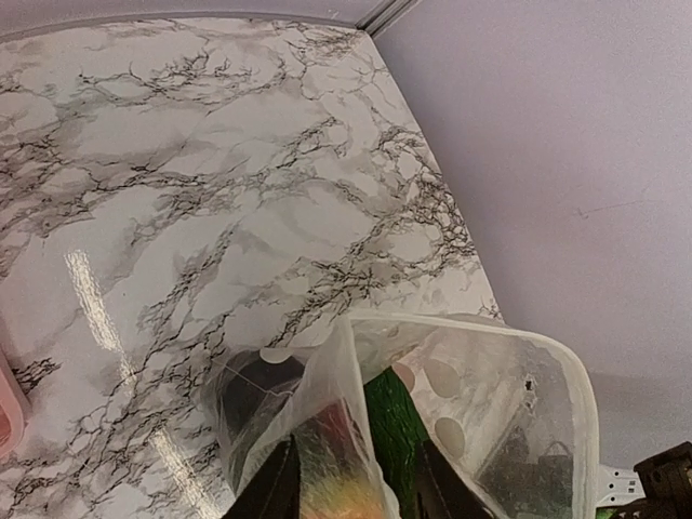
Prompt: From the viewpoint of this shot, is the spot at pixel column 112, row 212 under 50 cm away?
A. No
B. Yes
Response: B.

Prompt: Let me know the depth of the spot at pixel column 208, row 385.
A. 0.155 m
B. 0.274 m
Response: B.

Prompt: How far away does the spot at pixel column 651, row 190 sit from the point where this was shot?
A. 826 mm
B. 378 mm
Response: B.

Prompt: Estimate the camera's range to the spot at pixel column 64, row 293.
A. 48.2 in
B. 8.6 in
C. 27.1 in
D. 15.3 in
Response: B.

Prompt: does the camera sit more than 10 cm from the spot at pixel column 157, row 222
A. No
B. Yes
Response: B.

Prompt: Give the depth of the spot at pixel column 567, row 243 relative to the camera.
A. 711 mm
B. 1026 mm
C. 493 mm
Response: C.

